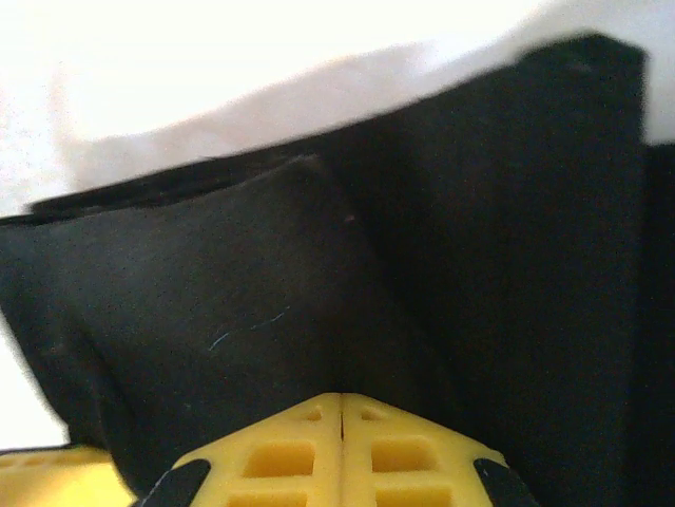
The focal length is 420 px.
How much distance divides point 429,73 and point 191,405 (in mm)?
111

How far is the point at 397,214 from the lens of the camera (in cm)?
9.3

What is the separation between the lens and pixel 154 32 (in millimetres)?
141

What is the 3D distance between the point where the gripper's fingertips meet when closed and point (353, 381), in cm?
0.8

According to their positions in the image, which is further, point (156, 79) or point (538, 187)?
point (156, 79)

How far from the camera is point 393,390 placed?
0.092 metres

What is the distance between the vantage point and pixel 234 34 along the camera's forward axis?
0.385ft

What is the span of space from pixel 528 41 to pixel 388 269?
52 mm

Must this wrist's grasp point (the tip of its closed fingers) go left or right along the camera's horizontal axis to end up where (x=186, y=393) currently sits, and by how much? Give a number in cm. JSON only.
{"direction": "left", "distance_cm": 4.7}

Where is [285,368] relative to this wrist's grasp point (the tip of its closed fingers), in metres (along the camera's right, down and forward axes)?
(-0.014, -0.008, 0.011)

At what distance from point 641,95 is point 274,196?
0.073 metres

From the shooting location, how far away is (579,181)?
0.071 metres

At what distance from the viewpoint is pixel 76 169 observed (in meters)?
0.191

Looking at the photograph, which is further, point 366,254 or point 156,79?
point 156,79

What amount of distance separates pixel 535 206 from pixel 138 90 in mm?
142

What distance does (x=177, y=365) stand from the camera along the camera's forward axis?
0.124m

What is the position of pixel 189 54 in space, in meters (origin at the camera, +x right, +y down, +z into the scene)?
(-0.047, -0.065, 0.131)

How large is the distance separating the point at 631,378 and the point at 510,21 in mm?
66

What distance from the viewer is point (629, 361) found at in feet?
0.230

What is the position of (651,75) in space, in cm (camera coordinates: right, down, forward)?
(4.8, -2.8, 6.3)

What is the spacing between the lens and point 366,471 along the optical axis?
2.38 inches

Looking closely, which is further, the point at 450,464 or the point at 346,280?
the point at 346,280

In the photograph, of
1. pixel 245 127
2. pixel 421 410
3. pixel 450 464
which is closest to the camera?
pixel 450 464

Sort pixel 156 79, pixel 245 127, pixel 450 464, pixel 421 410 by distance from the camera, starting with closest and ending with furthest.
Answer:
pixel 450 464 < pixel 421 410 < pixel 245 127 < pixel 156 79

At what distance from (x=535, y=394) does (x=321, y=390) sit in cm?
4.7

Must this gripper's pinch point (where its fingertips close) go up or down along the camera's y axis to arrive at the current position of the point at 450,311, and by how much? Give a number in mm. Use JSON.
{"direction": "up", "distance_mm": 24}

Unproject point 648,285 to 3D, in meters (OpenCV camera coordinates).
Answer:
(0.051, 0.005, 0.067)
